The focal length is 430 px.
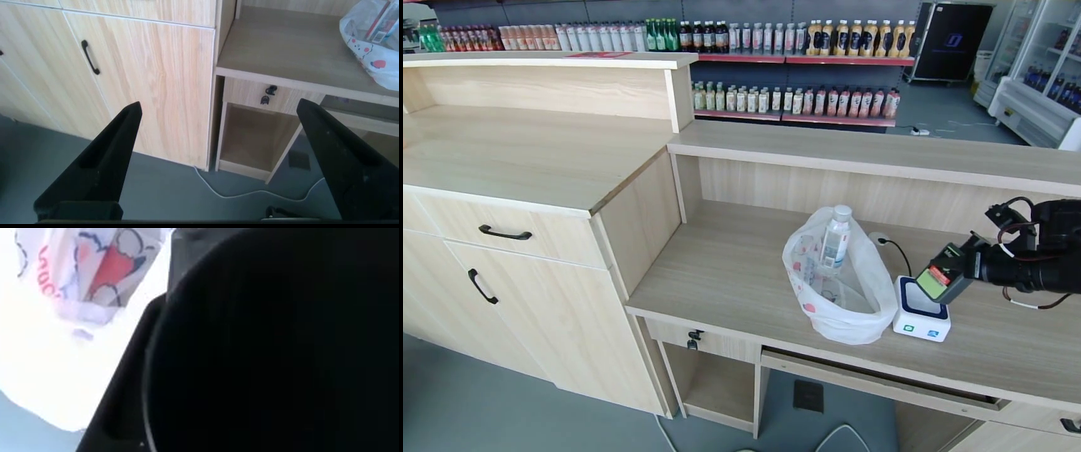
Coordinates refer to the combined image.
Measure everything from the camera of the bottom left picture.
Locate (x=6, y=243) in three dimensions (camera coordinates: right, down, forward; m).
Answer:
(-0.147, -0.074, 0.329)

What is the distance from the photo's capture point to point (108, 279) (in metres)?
0.344

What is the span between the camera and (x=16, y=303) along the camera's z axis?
0.304 m

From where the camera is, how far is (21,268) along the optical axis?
33.8 centimetres

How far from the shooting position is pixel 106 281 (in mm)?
345

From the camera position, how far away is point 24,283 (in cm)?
33.6

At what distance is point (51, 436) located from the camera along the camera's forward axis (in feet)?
4.046

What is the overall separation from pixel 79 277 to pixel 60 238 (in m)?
0.035

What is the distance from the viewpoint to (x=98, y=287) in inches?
13.66

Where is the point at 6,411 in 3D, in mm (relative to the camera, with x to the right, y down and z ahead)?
(-585, 215, 1319)

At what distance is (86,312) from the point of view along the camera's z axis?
0.346m

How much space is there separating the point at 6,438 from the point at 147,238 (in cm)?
117.7
